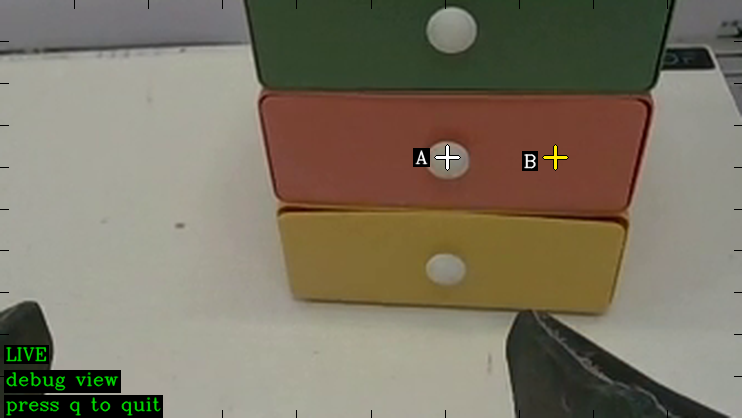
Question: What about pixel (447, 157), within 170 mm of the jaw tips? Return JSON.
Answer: {"answer": false}

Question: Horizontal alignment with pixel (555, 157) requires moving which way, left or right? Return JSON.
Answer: {"answer": "right"}

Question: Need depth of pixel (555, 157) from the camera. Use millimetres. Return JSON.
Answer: {"answer_mm": 414}

